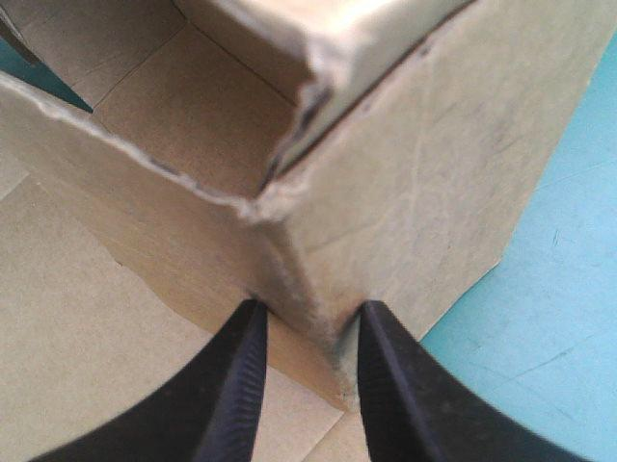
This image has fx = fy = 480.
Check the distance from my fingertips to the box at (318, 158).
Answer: 64 millimetres.
